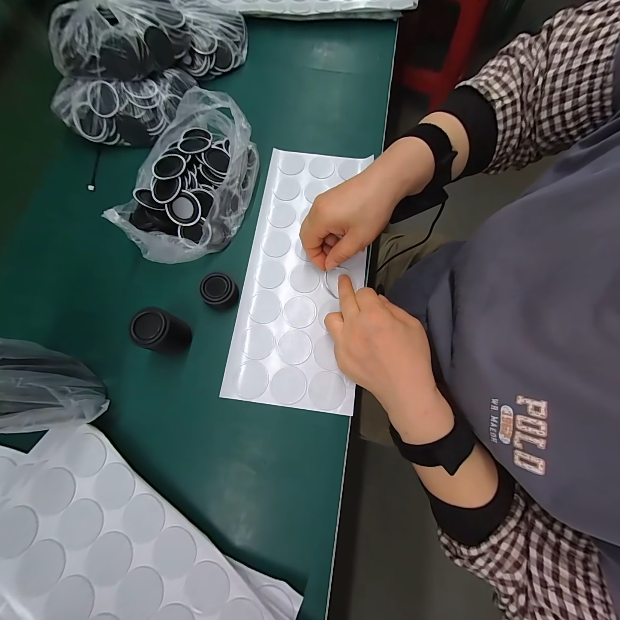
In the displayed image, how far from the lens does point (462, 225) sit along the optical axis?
1.546 feet

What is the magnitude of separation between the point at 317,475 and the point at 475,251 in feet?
0.884

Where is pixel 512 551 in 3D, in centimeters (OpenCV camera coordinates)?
(15.5, 18.5, 21.1)

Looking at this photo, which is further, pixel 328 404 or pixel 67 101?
pixel 67 101

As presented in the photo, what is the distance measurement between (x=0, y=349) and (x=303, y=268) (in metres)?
0.273

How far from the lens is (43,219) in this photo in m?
0.336

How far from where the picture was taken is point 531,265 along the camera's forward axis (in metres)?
0.212

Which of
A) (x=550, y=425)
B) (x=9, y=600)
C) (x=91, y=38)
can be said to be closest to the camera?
(x=550, y=425)

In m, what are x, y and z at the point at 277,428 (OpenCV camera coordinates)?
(-0.034, 0.123, 0.285)

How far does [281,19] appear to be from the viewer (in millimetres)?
443

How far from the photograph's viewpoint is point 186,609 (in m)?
0.238

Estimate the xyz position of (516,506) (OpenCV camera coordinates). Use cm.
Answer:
(16.7, 15.9, 22.3)

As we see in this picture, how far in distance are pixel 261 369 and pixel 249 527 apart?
0.146 metres

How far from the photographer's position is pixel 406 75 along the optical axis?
1149 mm

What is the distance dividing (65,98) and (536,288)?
21.91 inches

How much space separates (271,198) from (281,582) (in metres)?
0.404

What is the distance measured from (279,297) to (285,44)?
0.424 metres

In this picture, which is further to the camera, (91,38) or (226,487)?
(91,38)

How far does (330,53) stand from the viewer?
441mm

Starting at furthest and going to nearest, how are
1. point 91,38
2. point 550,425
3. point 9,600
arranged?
point 91,38 → point 9,600 → point 550,425

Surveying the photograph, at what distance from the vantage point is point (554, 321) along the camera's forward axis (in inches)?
7.41

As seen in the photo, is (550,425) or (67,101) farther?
(67,101)

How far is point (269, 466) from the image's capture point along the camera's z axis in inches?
10.86
